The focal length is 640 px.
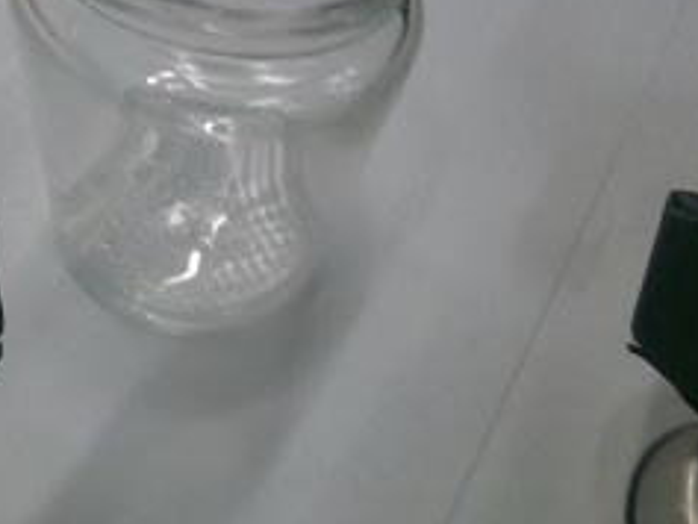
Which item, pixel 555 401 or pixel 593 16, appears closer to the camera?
pixel 555 401

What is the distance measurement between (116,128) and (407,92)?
0.102m

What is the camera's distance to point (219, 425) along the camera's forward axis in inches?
5.93

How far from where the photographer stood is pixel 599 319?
0.653ft

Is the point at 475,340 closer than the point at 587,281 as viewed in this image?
Yes

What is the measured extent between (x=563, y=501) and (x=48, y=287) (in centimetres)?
14.1

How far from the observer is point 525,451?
0.170 m

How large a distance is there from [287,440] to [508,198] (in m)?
0.111

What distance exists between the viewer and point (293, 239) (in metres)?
0.184

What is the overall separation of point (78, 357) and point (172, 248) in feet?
0.129

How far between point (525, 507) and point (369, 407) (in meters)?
0.045

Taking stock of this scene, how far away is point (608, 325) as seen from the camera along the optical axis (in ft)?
0.652

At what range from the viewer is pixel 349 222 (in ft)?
0.632

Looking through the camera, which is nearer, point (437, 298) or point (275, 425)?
point (275, 425)

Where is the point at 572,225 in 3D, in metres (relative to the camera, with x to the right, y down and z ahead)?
(0.072, -0.012, 0.216)

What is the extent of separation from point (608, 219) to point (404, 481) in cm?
11.8

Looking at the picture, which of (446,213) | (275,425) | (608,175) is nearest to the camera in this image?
(275,425)

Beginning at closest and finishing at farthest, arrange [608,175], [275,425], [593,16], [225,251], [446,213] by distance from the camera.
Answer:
1. [275,425]
2. [225,251]
3. [446,213]
4. [608,175]
5. [593,16]

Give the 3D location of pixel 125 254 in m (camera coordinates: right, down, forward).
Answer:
(-0.061, -0.002, 0.167)

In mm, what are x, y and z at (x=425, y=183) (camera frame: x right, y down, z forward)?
(24, -25, 209)

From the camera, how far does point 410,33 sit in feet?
0.805

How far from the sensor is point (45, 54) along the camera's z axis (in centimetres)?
18.9

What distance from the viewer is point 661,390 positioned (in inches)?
7.54
